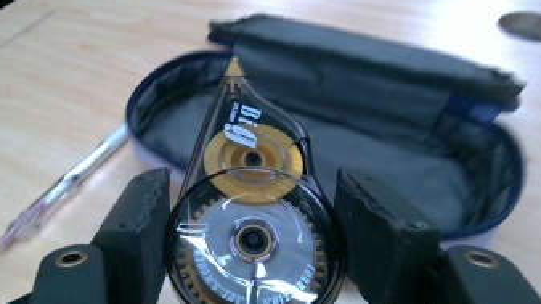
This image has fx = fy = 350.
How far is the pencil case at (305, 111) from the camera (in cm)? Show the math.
Physical size: about 21.8 cm
Opposite edges: (155, 69), (522, 172)
Size in pixels = sqrt((522 - 155)^2 + (172 - 69)^2) = 381 px
Depth = focal length * physical size / size in pixels = 350 * 21.8 / 381 = 20.0 cm
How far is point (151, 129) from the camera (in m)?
0.241
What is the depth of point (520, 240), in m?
0.189
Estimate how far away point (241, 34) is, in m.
0.255
